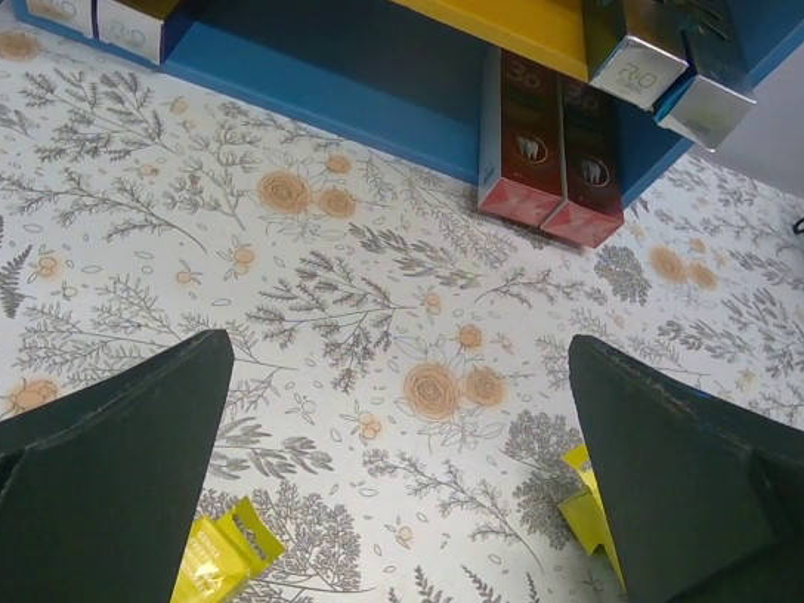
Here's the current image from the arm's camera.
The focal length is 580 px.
How far forward is the box at pixel (630, 27), measured from the fingertips along where the gripper points?
A. 15.3 inches
B. 7.4 inches
C. 21.9 inches
D. 10.7 inches
D
How far left or right should I steer the arm to line up with the box at pixel (630, 27)?
A. right: 5.6 inches
B. left: 5.6 inches
A
